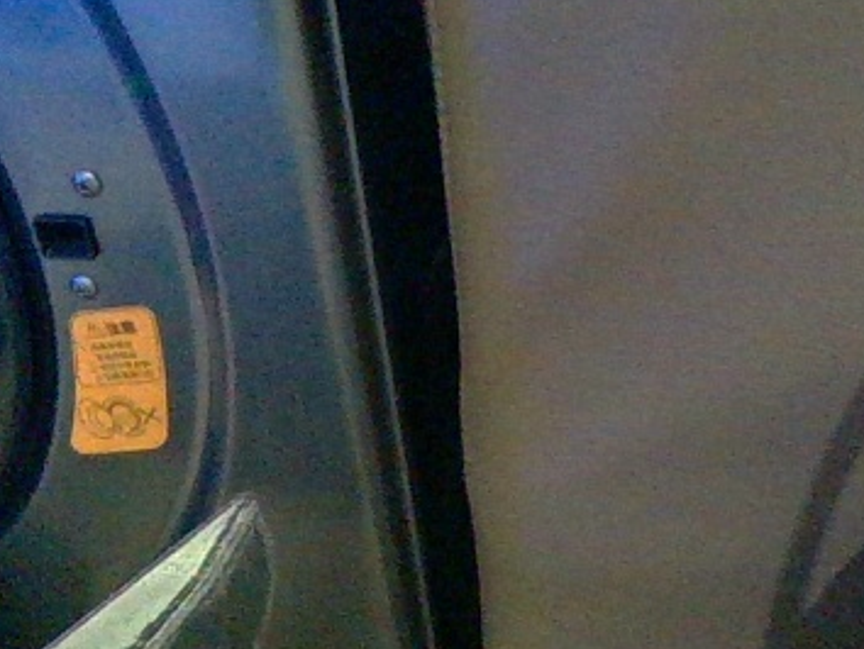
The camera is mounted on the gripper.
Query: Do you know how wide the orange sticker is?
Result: 31 millimeters
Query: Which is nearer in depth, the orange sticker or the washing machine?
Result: The washing machine
